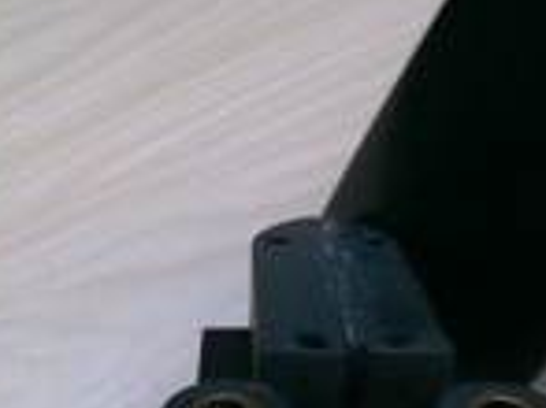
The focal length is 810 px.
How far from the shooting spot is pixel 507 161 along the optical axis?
0.102 m

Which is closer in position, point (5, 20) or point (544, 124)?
point (544, 124)

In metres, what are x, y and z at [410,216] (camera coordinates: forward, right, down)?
(0.116, 0.020, 0.002)

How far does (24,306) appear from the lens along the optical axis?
231mm

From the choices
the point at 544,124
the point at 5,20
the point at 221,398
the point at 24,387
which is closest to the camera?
the point at 221,398

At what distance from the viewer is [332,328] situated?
0.088 meters

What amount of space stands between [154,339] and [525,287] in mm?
146

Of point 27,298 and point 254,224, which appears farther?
point 254,224

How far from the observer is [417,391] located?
0.081 m

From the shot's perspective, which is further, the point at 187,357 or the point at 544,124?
the point at 187,357

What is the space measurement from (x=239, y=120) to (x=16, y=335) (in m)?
0.110

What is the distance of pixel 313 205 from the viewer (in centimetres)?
26.6

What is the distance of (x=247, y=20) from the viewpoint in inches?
12.85

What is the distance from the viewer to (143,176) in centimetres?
26.8

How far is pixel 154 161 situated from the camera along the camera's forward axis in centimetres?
27.3

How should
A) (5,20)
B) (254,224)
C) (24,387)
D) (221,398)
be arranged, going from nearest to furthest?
(221,398)
(24,387)
(254,224)
(5,20)

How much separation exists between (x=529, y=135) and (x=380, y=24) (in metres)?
0.242

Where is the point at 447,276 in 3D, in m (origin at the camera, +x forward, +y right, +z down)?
(0.110, 0.024, 0.010)

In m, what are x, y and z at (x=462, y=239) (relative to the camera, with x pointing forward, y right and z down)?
(0.107, 0.025, 0.005)

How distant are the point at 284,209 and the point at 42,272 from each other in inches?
3.09

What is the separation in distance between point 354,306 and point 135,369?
14.1 centimetres

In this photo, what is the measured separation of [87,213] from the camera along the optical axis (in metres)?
0.256

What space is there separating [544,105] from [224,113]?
200 millimetres
